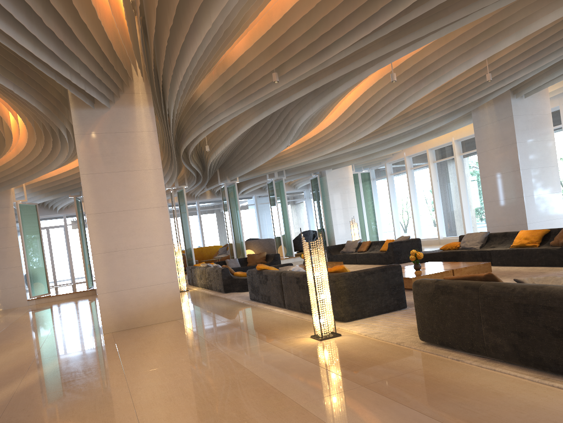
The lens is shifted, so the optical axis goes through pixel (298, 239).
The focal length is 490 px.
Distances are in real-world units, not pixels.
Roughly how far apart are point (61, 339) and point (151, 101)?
13.4 feet

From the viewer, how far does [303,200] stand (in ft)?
91.7

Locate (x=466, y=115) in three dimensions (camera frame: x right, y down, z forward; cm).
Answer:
(460, -338, 1335)

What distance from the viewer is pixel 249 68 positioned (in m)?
7.76

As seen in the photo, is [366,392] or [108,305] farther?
[108,305]

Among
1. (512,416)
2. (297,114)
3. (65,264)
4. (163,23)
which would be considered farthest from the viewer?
(65,264)

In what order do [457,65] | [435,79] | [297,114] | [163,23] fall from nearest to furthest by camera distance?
[163,23] < [457,65] < [435,79] < [297,114]

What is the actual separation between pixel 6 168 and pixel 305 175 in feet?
38.3

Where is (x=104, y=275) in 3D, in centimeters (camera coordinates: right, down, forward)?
(-303, 55, 763)

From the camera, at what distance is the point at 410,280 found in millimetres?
7481

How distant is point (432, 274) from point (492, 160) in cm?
559

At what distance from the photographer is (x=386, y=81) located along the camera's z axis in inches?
383

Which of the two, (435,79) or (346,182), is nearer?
(435,79)

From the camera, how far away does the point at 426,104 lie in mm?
11900

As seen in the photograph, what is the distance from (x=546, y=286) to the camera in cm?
316

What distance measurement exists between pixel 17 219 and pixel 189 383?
48.7 feet

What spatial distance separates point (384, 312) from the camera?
19.6ft

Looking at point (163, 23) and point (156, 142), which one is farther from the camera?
point (156, 142)

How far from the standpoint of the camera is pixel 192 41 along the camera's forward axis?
599 cm

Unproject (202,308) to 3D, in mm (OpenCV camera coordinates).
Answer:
(-1789, 1276, 9106)

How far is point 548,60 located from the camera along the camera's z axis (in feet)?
28.0

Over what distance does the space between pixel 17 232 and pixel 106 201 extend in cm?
1031

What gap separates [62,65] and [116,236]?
2.67 metres
